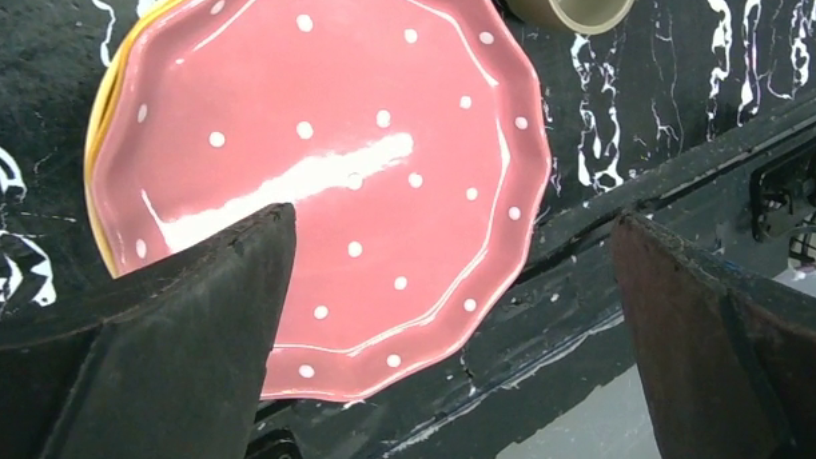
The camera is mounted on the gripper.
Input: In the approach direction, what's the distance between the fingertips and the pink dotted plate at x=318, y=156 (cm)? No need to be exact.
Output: 7 cm
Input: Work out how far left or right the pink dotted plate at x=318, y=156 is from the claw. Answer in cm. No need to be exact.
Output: 6 cm to the left
